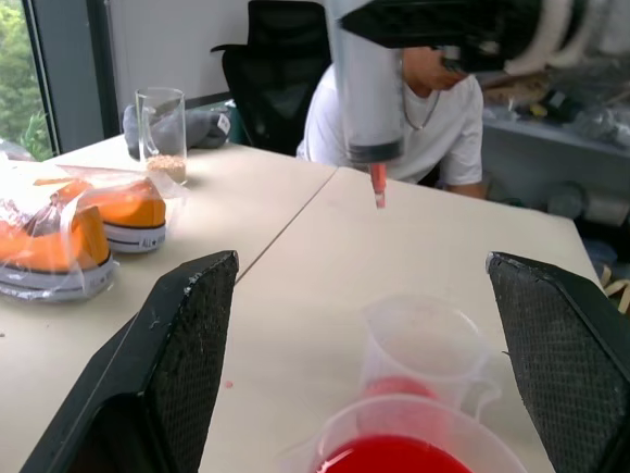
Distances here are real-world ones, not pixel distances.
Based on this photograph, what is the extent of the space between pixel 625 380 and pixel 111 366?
0.071m

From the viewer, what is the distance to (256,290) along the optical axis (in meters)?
0.420

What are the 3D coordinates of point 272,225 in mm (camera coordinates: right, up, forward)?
(-53, 13, 538)

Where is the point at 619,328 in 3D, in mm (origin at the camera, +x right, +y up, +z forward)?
(47, -14, 64)

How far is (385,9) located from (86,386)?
204 mm

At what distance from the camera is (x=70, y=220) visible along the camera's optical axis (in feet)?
1.166

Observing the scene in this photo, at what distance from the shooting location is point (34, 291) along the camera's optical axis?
0.360 meters

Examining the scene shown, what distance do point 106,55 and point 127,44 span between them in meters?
0.070

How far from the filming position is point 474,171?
1.120 m

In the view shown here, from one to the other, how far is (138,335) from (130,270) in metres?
0.390

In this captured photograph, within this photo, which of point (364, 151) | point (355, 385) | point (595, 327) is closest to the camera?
point (595, 327)

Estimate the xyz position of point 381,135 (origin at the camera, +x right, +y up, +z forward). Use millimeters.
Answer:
(40, 60, 252)

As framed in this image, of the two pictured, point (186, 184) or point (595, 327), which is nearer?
point (595, 327)

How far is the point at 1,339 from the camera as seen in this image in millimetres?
335

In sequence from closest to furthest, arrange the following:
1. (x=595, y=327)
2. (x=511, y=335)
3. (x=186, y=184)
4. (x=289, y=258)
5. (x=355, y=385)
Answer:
(x=595, y=327) < (x=511, y=335) < (x=355, y=385) < (x=289, y=258) < (x=186, y=184)

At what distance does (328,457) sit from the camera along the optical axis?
200 mm

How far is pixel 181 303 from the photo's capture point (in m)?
0.071

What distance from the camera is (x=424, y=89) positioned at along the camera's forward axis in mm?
951

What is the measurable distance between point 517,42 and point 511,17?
0.013m

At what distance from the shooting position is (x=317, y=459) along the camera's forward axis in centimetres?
19.9

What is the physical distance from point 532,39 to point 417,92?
0.802 metres

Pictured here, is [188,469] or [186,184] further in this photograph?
[186,184]

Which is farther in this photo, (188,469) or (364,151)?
(364,151)
